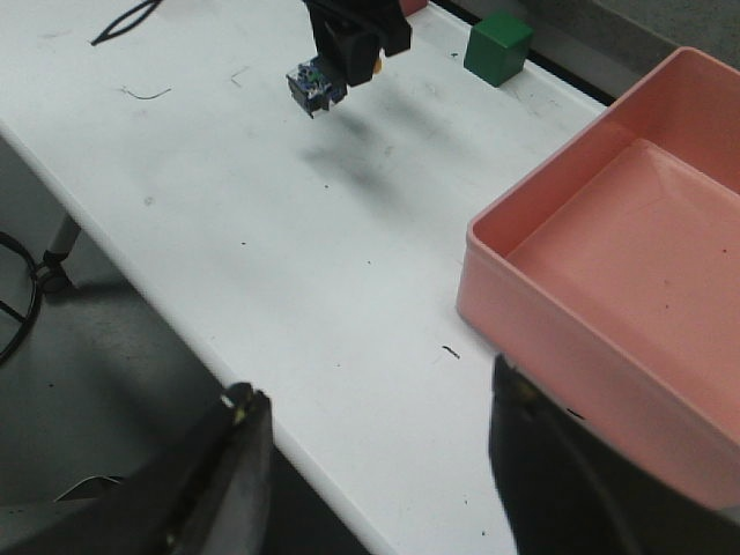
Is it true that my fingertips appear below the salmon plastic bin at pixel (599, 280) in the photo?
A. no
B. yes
B
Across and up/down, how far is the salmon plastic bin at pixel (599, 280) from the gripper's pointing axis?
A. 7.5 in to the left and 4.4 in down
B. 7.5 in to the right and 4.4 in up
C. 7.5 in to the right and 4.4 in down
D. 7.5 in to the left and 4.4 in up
C
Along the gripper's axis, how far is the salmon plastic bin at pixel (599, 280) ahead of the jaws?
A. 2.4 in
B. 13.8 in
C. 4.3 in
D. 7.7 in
B
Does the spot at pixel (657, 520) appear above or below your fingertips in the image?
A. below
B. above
A
